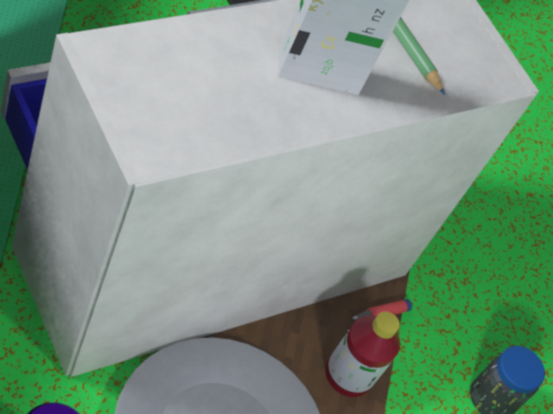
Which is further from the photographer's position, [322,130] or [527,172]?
[527,172]

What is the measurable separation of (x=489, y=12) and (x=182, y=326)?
90.6cm

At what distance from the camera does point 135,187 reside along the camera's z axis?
43.97 inches

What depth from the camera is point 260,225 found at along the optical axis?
4.302ft

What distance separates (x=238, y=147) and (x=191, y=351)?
0.391m

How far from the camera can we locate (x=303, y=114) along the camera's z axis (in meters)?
1.230

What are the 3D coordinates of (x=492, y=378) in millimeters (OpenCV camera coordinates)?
(278, 221, 1521)

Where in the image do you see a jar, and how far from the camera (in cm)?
(507, 381), 150.2 cm

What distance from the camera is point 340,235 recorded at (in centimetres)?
143.8

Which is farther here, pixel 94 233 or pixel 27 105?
pixel 27 105

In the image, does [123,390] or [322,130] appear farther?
[123,390]

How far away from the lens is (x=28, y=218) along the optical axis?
141.5 cm

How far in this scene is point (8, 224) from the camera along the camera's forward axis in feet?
8.586

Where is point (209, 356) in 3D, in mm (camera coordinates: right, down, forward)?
(-84, 188, 1485)

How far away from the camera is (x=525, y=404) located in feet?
5.260

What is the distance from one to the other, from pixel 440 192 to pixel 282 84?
31.8 centimetres

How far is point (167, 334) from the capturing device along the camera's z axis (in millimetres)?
1453

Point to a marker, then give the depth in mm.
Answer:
(417, 54), 1309 mm

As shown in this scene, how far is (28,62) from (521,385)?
1.768 meters
